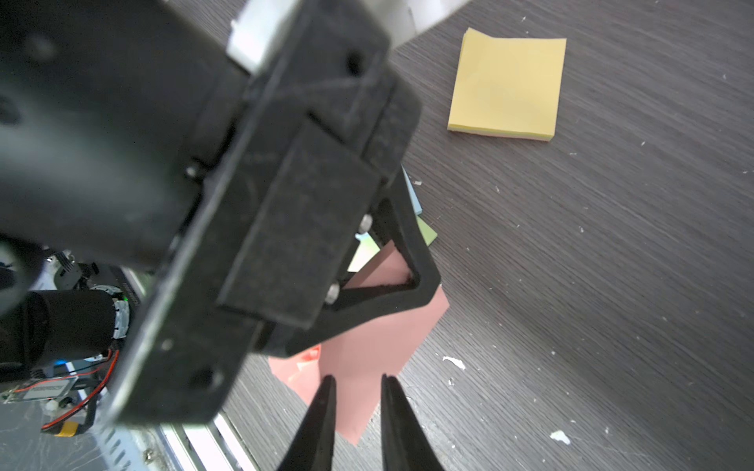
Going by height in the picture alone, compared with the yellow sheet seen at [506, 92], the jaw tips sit lower.
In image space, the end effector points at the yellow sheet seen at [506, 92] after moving up.
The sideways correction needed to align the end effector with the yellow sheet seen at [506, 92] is 10.9 cm to the right.
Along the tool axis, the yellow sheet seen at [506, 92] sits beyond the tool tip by 16.7 cm.
